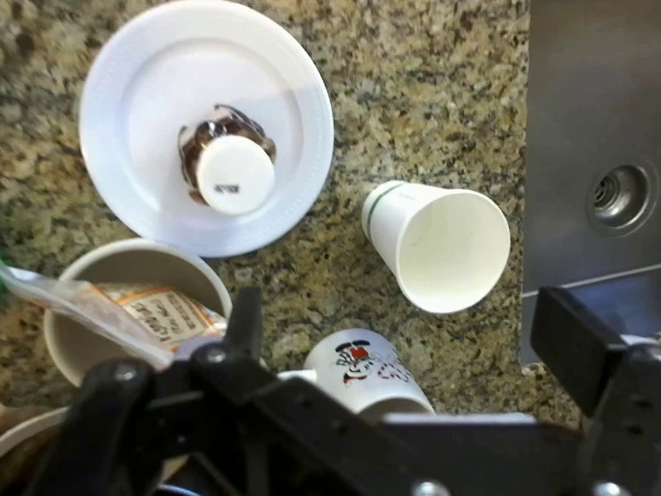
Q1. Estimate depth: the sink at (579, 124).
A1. The depth is 26.8 inches.

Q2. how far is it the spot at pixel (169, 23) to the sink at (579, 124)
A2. I get 21.6 inches.

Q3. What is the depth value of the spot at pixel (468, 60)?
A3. Approximately 16.9 inches.

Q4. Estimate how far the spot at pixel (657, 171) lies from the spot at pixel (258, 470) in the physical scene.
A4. Best guess: 31.8 inches.

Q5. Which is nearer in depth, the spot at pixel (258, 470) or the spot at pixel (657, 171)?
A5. The spot at pixel (258, 470) is the nearer one.

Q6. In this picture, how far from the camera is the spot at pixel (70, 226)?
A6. I'd estimate 14.9 inches.

